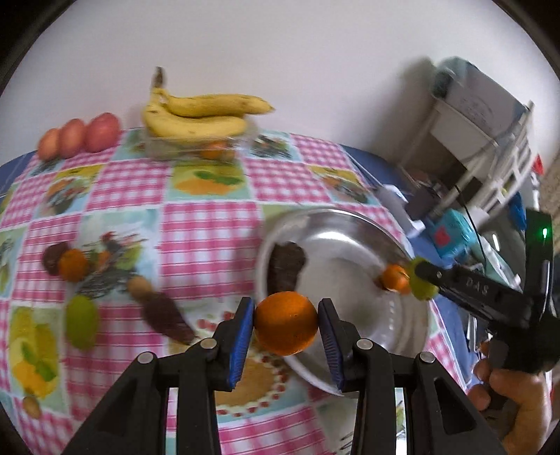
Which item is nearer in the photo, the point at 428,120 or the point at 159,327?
the point at 159,327

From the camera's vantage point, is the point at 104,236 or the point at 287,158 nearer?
the point at 104,236

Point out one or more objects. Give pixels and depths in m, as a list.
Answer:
- steel bowl (345,224): 0.285 m
- orange (286,323): 0.106 m

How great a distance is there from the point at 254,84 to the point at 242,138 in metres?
0.171

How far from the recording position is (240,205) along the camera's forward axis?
266mm

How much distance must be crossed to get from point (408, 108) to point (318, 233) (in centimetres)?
51.4

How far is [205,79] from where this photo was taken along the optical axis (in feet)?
0.984

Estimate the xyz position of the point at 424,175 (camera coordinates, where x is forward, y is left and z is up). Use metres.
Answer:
(0.536, -0.435, 0.220)

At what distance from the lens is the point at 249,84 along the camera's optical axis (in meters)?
0.335

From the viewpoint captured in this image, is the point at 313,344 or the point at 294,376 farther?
the point at 313,344

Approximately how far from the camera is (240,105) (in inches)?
11.08

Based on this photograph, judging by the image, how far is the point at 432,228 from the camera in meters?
0.392

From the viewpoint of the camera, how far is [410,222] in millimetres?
349

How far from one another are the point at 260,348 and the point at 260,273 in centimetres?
7.1

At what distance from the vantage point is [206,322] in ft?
0.595

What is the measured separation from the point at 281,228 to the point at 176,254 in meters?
0.117

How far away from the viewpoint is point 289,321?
107 mm

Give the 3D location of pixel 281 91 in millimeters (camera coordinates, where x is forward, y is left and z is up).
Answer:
(363, 4, 322)
